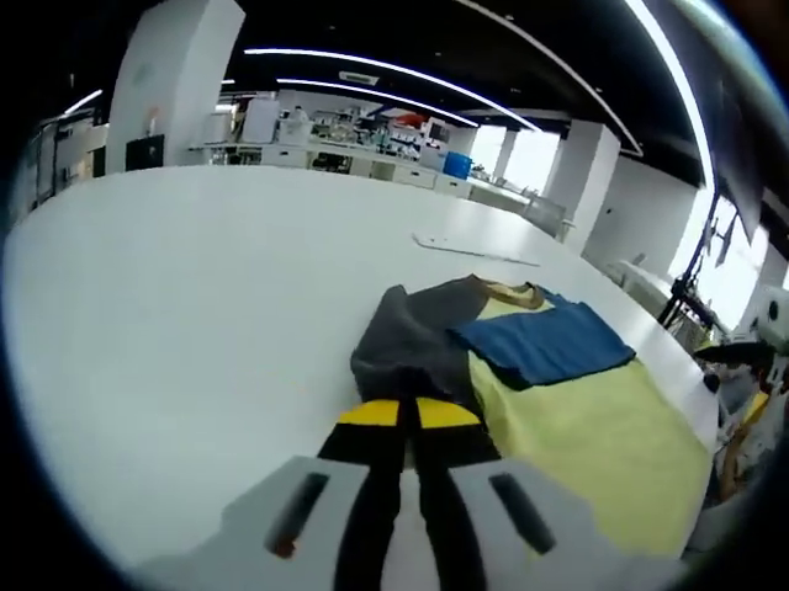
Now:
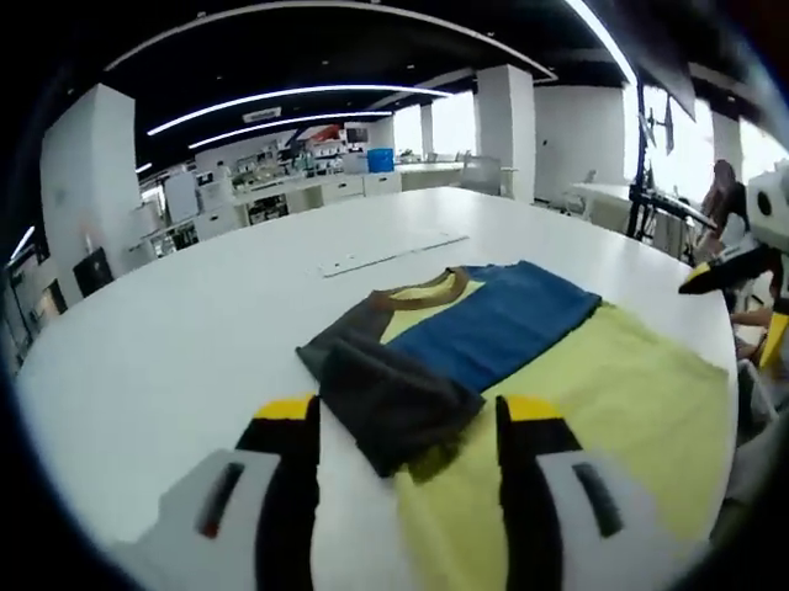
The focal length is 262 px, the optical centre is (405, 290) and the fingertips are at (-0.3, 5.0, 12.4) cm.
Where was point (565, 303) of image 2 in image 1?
[610, 346]
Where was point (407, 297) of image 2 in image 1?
[500, 290]
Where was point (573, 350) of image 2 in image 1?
[604, 383]
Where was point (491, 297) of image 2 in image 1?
[559, 319]
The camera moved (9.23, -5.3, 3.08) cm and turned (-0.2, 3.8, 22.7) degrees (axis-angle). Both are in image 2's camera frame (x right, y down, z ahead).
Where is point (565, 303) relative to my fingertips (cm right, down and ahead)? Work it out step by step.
Match in image 1: (610, 346)
Lens distortion: too large to triangulate
Estimated depth ~ 27.8 cm
Right of the camera ~ 19.7 cm
Down from the camera ~ 1.7 cm
Offset = (right, down, depth) - fingertips = (19.7, 1.7, 27.8) - (-0.3, 5.0, 12.4) = (20.0, -3.3, 15.4) cm
Between the fingers? no
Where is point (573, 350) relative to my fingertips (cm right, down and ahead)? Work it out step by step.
Match in image 1: (604, 383)
Lens distortion: too large to triangulate
Estimated depth ~ 21.7 cm
Right of the camera ~ 16.9 cm
Down from the camera ~ 6.0 cm
Offset = (right, down, depth) - fingertips = (16.9, 6.0, 21.7) - (-0.3, 5.0, 12.4) = (17.2, 1.0, 9.3) cm
Between the fingers? no
